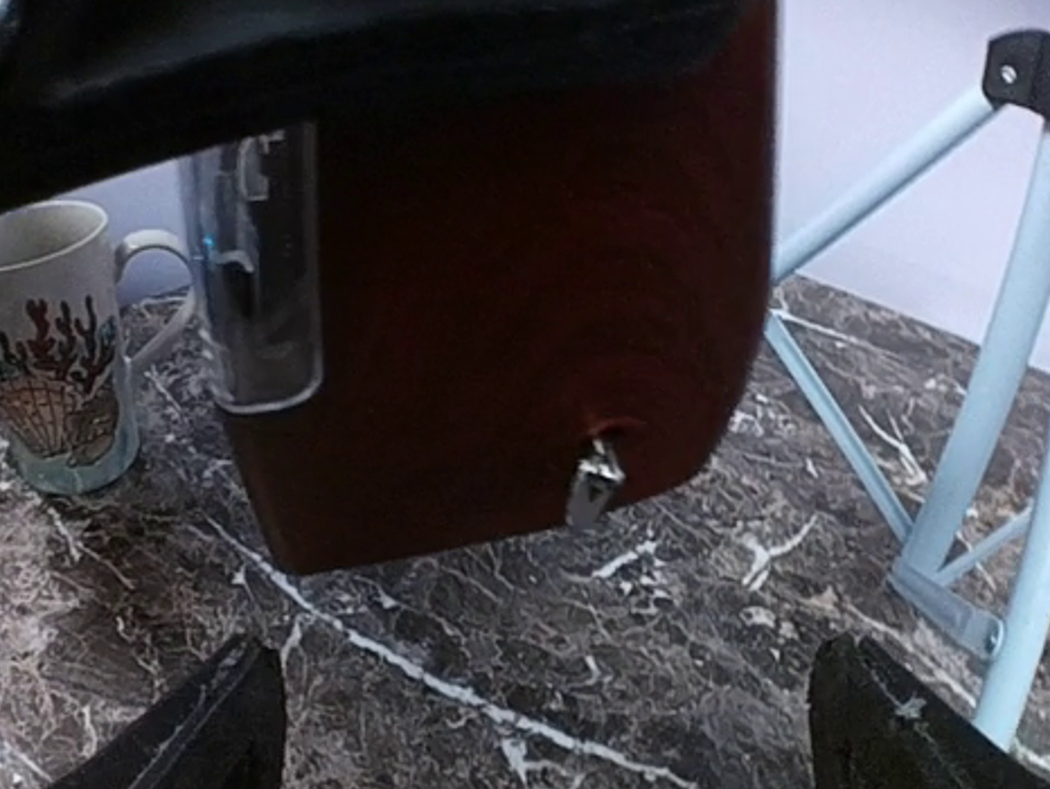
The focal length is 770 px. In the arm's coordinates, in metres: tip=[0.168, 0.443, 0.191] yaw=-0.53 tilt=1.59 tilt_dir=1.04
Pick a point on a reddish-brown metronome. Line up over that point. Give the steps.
Reddish-brown metronome: at (519, 199)
Going straight down, the gripper lands at: (547, 681)
Gap right in the picture ≈ -0.008 m
Gap up in the picture ≈ 0.021 m
Picture right, in the arm's axes = (cos(yaw), sin(yaw)) = (cos(-0.53), sin(-0.53)) = (0.863, -0.506)
Picture up, in the arm's axes = (-sin(yaw), cos(yaw)) = (0.506, 0.863)
Move = gap right * picture right + gap up * picture up = -0.008 * (0.863, -0.506) + 0.021 * (0.506, 0.863) = (0.004, 0.022) m
Goal = tip + move = (0.168, 0.443) + (0.004, 0.022) = (0.172, 0.465) m
Distance to move = sqrt(0.004^2 + 0.022^2) = 0.022 m
Lined up before the move (within 0.02 m)? 0.022 >= 0.02, so no
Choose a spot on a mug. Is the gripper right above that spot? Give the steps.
Mug: at (46, 343)
Going straight down, the gripper lands at: (547, 681)
Gap right in the picture ≈ -0.231 m
Gap up in the picture ≈ 0.209 m
Picture right, in the arm's axes = (cos(yaw), sin(yaw)) = (cos(-0.53), sin(-0.53)) = (0.863, -0.506)
Picture up, in the arm's axes = (-sin(yaw), cos(yaw)) = (0.506, 0.863)
Move = gap right * picture right + gap up * picture up = -0.231 * (0.863, -0.506) + 0.209 * (0.506, 0.863) = (-0.094, 0.297) m
Goal = tip + move = (0.168, 0.443) + (-0.094, 0.297) = (0.074, 0.740) m
Distance to move = sqrt((-0.094)^2 + 0.297^2) = 0.312 m
Lined up (within 0.02 m)? 0.312 >= 0.02, so no
